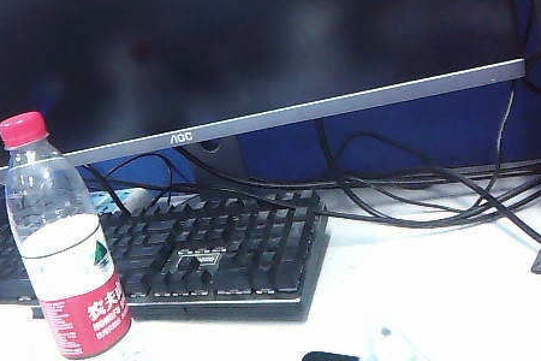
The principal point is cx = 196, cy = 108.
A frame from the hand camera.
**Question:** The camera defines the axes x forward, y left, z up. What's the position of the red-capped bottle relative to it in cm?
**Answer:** (40.3, 10.6, -7.7)

